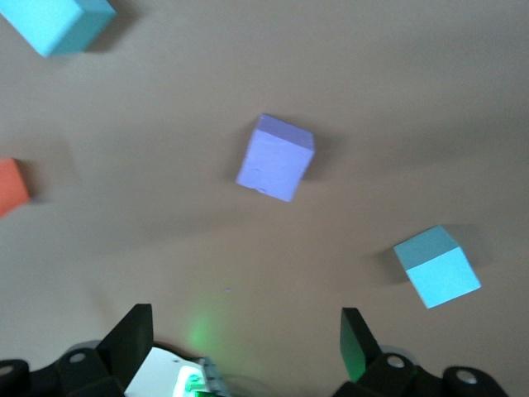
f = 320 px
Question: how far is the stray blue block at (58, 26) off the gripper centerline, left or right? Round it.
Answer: left by 16 centimeters

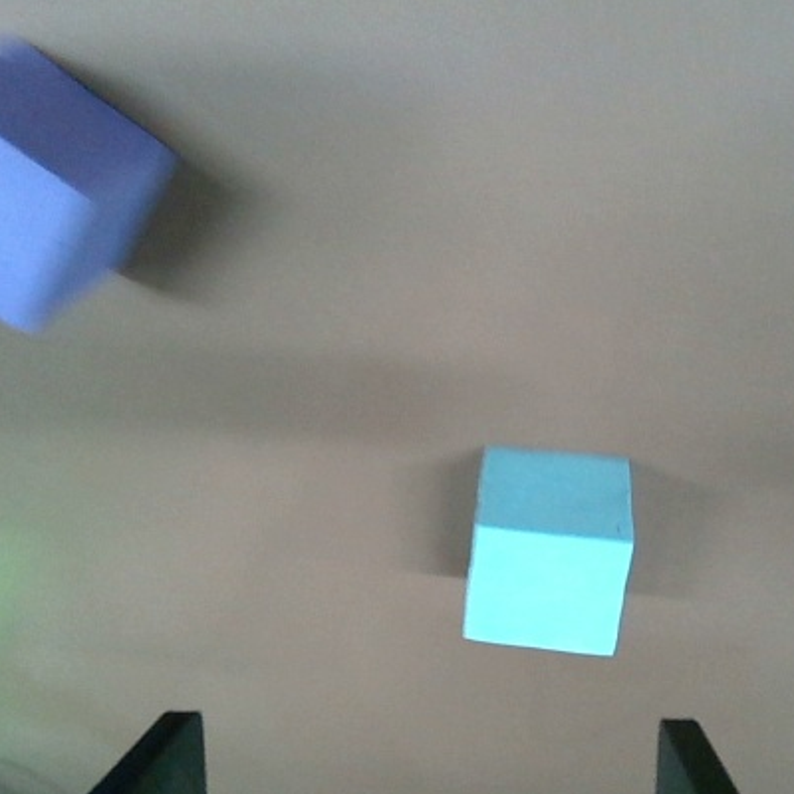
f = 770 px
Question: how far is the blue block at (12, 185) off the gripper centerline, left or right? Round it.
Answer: left by 13 centimeters

